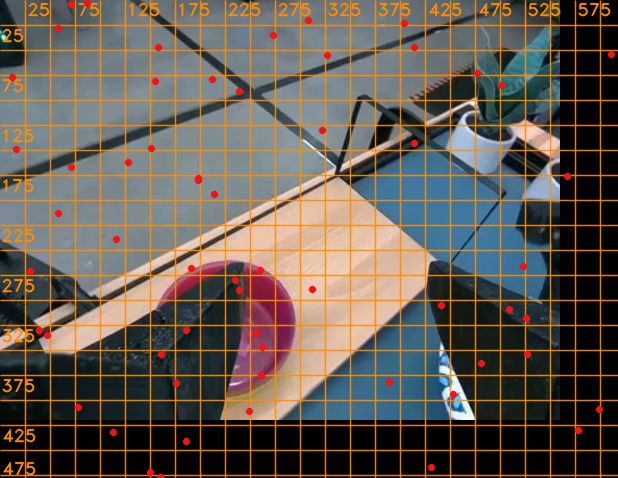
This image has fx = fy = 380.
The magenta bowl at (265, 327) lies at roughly 0.36 meters from the camera.
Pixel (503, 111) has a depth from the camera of 0.58 meters.
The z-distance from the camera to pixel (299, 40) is 2.62 meters.
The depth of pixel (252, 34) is 2.60 meters.
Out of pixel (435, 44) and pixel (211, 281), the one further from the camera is pixel (435, 44).
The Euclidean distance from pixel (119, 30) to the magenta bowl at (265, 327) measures 2.58 meters.
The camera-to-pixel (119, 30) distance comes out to 2.41 meters.
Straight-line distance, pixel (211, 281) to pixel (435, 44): 3.31 meters.
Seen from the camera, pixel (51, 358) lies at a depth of 0.04 meters.
